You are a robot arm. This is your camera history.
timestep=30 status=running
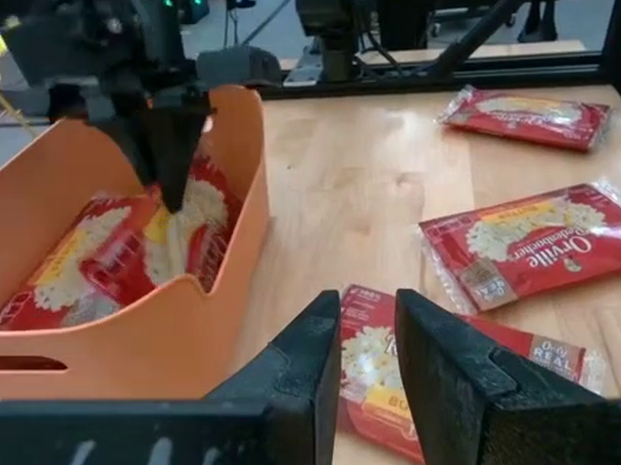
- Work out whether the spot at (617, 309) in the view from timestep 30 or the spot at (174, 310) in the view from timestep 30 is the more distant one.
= spot at (617, 309) in the view from timestep 30
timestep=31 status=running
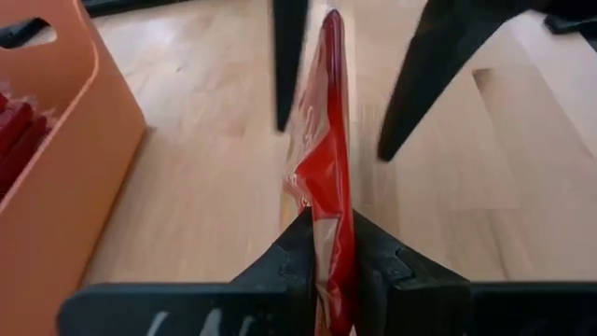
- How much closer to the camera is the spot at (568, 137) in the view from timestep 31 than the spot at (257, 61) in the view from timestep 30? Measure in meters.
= 0.08
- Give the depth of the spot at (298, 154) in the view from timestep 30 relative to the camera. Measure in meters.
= 0.52
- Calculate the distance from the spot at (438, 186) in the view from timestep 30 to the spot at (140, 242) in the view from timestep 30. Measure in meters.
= 0.28
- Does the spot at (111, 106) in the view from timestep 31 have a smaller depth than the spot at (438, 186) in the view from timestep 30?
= yes
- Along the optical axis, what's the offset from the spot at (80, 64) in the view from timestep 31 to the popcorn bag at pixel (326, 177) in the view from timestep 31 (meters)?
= -0.17
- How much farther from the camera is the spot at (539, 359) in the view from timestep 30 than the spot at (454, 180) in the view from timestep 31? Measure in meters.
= 0.07
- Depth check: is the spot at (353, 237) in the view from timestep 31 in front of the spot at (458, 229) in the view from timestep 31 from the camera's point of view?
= yes
